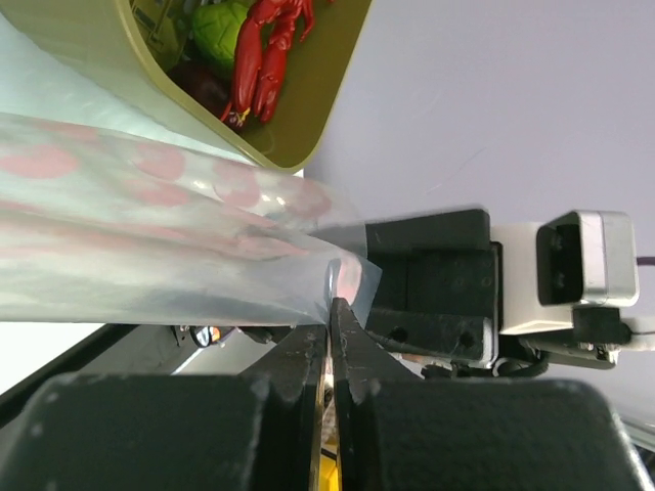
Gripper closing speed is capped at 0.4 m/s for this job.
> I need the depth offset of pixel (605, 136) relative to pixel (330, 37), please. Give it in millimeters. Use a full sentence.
Along the optical axis, pixel (605, 136) lies beyond pixel (330, 37) by 96 mm.
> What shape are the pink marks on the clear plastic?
Round spots
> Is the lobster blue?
No, the lobster is red.
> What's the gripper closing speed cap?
The gripper closing speed is capped at 0.4 m/s.
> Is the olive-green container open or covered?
Open at the top
